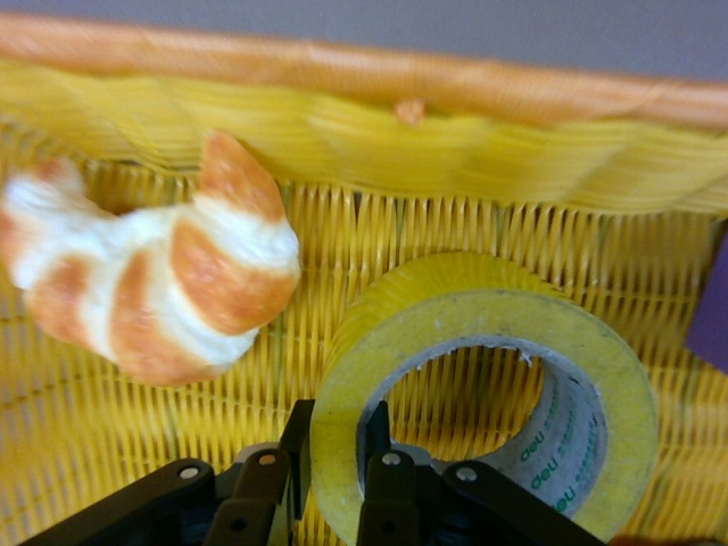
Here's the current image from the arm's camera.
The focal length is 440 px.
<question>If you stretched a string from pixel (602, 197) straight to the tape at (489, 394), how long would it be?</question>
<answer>3.8 inches</answer>
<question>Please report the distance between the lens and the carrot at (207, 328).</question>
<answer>no carrot in this image</answer>
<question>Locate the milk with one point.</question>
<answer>not in view</answer>
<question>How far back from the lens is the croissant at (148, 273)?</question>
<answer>5.5 inches</answer>
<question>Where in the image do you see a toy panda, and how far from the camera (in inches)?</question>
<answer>no toy panda in this image</answer>
